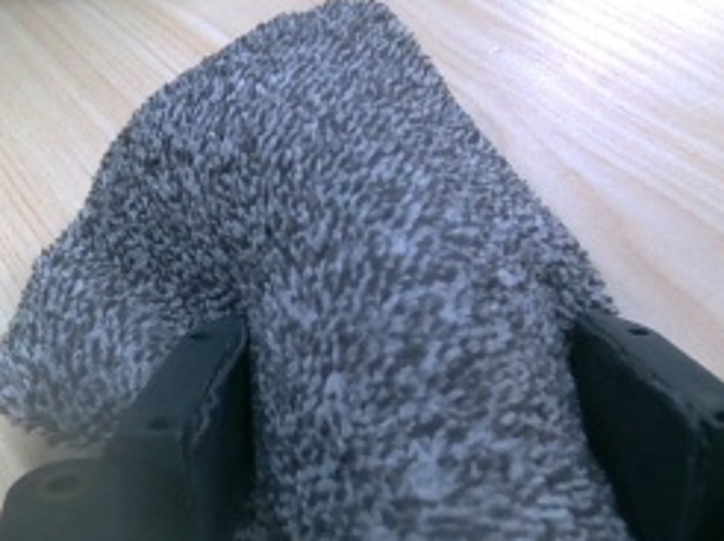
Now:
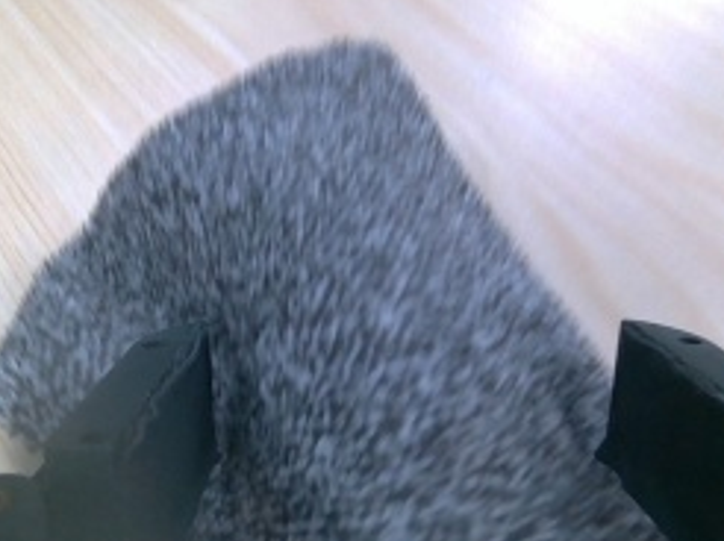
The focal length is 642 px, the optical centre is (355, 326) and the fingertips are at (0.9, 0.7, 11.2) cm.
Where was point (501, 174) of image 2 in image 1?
[521, 140]
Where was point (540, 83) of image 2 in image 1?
[557, 51]
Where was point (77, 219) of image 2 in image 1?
[74, 213]
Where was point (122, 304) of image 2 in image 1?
[133, 285]
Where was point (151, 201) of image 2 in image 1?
[145, 171]
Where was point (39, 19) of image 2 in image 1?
[42, 34]
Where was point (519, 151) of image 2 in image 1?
[538, 114]
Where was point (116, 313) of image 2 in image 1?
[129, 294]
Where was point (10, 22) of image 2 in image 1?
[14, 39]
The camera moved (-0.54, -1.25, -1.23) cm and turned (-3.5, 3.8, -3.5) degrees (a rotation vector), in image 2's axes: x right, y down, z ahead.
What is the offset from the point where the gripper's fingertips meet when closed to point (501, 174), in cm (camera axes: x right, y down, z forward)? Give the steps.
In image 1: (521, 140)
Lens distortion: small
Corrected for the turn = (521, 140) rotated by (3.5, -3.8, 3.5) degrees = (491, 109)
Shift in y = 109 - 174 = -65 px
Pixels from centre = 109 - 326 = -217 px
Depth = (focal length * move down - pixels from centre * move ahead) / shift = (642 * (-1.25) - (-217) * (-1.23)) / (-65) = (-802.5 - 266.91) / (-65) = -1069.41 / (-65) = 16.5 cm
Right of the camera = (x - centre x) * depth / focal length = (501 - 355) * 16.5 / 642 = 3.8 cm
Down from the camera = (y - centre y) * depth / focal length = (174 - 326) * 16.5 / 642 = -3.9 cm
Offset = (right, down, depth) - fingertips = (3.8, -3.9, 16.5) - (0.9, 0.7, 11.2) = (2.9, -4.6, 5.3) cm
Would the fingertips close on that exact spot? no
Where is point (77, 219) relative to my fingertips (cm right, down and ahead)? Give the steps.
In image 1: (74, 213)
Lens distortion: small
Corrected for the turn = (74, 213) rotated by (3.5, -3.8, 3.5) degrees = (26, 149)
Shift in y = 149 - 219 = -70 px
Pixels from centre = 149 - 326 = -177 px
Depth = (focal length * move down - pixels from centre * move ahead) / shift = (642 * (-1.25) - (-177) * (-1.23)) / (-70) = (-802.5 - 217.71) / (-70) = -1020.21 / (-70) = 14.6 cm
Right of the camera = (x - centre x) * depth / focal length = (77 - 355) * 14.6 / 642 = -6.3 cm
Down from the camera = (y - centre y) * depth / focal length = (219 - 326) * 14.6 / 642 = -2.4 cm
Offset = (right, down, depth) - fingertips = (-6.3, -2.4, 14.6) - (0.9, 0.7, 11.2) = (-7.2, -3.1, 3.4) cm
Would the fingertips close on that exact spot? no
